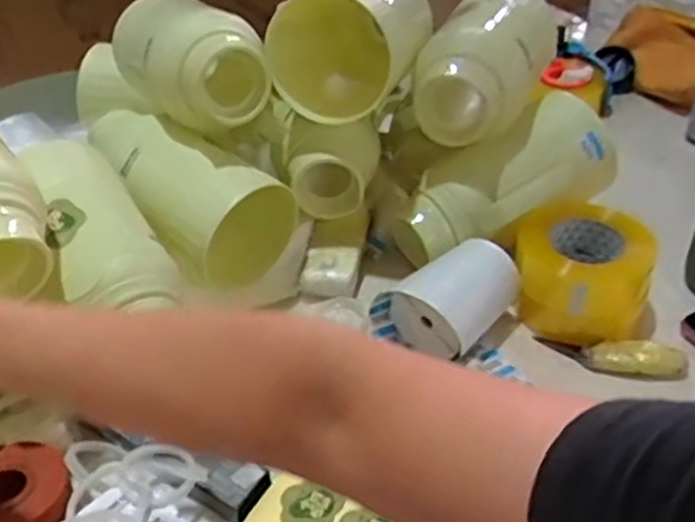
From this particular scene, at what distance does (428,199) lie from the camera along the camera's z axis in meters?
0.825

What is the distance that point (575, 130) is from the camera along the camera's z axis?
2.703 ft

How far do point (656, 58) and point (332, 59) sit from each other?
54.2cm

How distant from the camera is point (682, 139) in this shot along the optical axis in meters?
1.057

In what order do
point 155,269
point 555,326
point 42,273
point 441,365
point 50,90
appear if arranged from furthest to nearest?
point 50,90 → point 555,326 → point 155,269 → point 42,273 → point 441,365

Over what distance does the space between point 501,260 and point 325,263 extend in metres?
0.194

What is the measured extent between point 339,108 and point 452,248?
0.259 m

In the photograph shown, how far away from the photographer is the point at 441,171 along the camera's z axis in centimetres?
81.8

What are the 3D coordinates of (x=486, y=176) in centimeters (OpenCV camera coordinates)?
(15.6, -9.5, 83.9)

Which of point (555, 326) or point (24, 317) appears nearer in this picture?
point (24, 317)

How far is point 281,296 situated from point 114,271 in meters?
0.227

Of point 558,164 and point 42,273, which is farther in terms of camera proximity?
point 558,164

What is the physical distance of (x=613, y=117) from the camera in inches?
44.51

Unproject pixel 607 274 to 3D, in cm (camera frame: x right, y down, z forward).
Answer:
(25.4, 1.3, 73.4)

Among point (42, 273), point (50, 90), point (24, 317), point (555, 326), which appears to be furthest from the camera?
point (50, 90)

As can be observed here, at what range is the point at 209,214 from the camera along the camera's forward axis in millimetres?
761

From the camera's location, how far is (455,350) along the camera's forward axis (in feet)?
2.439

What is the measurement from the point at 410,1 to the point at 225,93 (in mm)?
222

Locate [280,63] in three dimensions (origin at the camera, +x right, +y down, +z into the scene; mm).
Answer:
(-80, -238, 897)

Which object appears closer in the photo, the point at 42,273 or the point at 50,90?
the point at 42,273

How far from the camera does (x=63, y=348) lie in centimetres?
41.0

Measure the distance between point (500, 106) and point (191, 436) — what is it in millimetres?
516

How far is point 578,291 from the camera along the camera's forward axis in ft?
2.442
